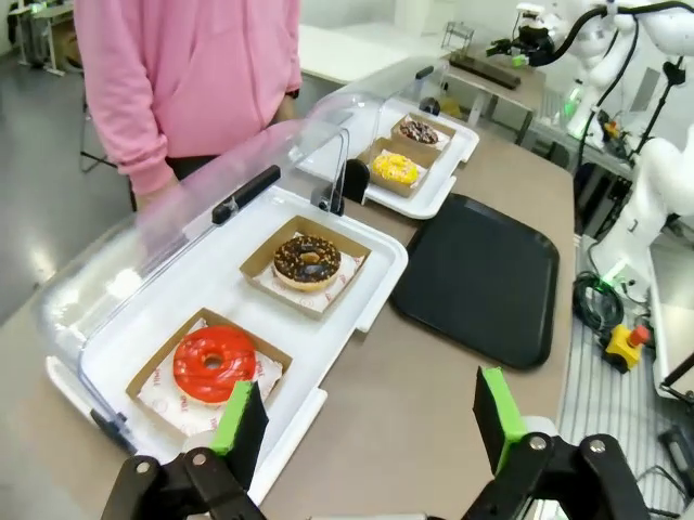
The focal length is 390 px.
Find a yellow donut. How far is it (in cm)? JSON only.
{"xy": [394, 167], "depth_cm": 74.3}
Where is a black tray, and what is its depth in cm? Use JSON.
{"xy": [478, 282], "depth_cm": 61.4}
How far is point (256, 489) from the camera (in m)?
0.335
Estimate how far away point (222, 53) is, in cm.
57.5
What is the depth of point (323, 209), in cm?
62.0
